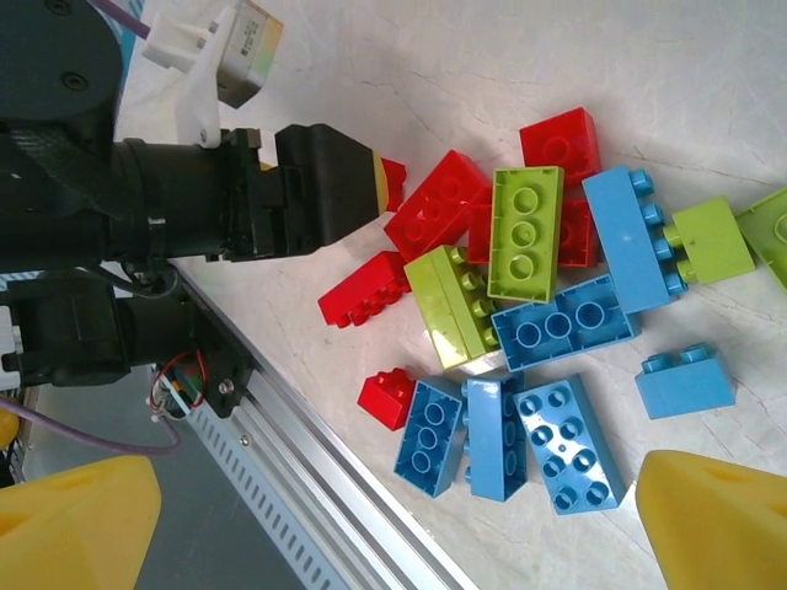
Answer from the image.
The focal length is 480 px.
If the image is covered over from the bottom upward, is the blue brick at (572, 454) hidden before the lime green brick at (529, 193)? yes
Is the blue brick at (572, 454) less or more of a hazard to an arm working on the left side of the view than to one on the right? less
